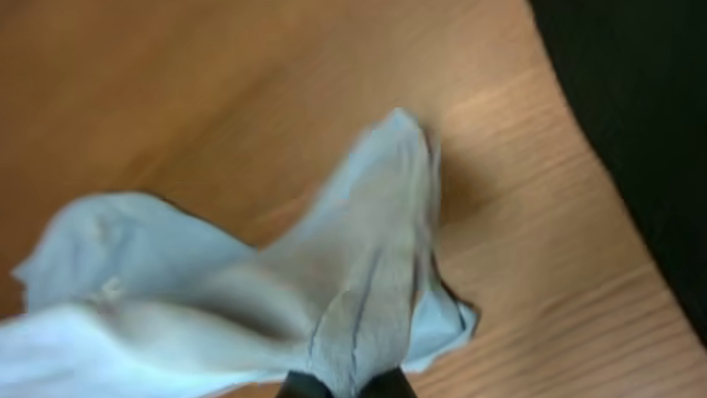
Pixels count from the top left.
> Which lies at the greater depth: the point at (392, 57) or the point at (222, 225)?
point at (222, 225)
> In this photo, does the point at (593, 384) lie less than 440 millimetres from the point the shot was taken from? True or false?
True
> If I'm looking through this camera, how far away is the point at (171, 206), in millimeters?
467
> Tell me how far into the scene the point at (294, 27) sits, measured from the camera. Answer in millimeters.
417
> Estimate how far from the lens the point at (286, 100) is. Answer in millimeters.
421
